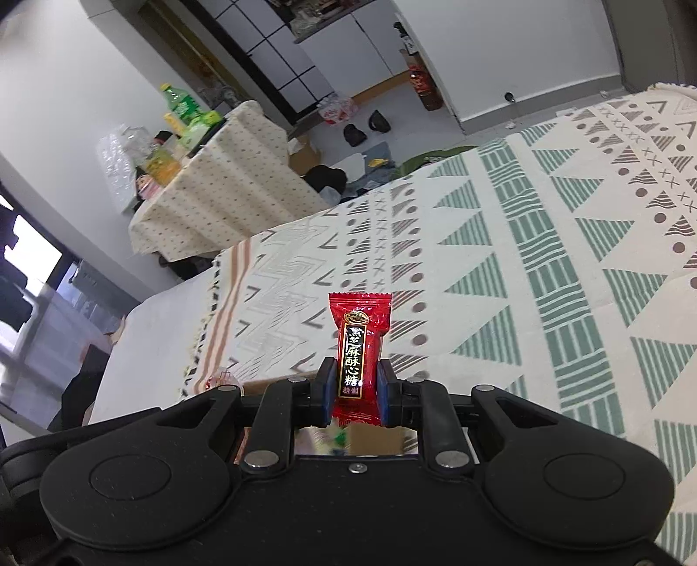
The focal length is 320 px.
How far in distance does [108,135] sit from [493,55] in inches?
77.91

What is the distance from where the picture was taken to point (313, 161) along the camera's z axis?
1.947m

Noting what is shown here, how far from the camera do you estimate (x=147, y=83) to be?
1133 millimetres

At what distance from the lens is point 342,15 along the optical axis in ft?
5.876

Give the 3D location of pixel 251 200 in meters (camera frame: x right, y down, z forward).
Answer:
(-0.291, -0.236, 0.836)

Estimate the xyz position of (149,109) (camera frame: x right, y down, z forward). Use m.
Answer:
(-1.089, -0.928, 1.251)

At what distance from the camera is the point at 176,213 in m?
0.753

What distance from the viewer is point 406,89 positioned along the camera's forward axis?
2067 mm

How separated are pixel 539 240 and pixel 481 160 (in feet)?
0.686

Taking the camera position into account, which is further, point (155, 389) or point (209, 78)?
point (209, 78)

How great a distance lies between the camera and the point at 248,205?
84.1 cm

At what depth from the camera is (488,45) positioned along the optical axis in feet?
3.287

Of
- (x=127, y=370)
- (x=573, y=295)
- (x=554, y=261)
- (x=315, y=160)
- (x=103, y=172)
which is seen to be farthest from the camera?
(x=315, y=160)

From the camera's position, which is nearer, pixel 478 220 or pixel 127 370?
pixel 478 220

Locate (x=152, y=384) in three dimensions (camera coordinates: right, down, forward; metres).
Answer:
(-0.523, 0.249, 0.679)

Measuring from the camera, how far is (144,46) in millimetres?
1116

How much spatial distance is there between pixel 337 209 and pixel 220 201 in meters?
0.375

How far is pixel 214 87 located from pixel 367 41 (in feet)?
5.170

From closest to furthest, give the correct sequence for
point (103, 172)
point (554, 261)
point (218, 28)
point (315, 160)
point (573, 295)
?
point (573, 295) → point (554, 261) → point (103, 172) → point (315, 160) → point (218, 28)

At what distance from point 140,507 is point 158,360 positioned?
86.3cm

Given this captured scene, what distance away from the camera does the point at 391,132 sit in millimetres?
1775

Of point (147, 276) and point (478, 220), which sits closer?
point (478, 220)

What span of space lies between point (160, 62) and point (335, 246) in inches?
66.55
